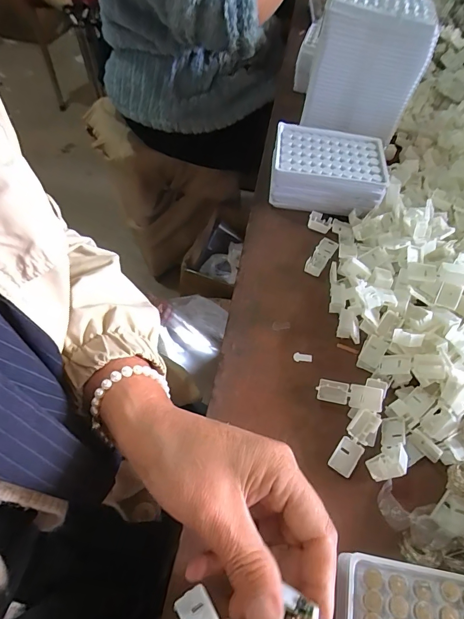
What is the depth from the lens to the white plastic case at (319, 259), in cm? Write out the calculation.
Edges: (332, 240), (308, 274)
Actual size across the line of sight ~ 4.6 cm
Apparent size = sqrt((332 - 308)**2 + (274 - 240)**2) = 42 px
Focal length ~ 380 px
Distance from the camera = focal length * actual size / apparent size = 380 * 4.6 / 42 = 41.6 cm
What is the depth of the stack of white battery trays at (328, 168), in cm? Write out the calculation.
Edges: (272, 164), (388, 183)
Actual size across the line of sight ~ 14.1 cm
Apparent size = sqrt((388 - 272)**2 + (183 - 164)**2) = 118 px
Distance from the camera = focal length * actual size / apparent size = 380 * 14.1 / 118 = 45.4 cm
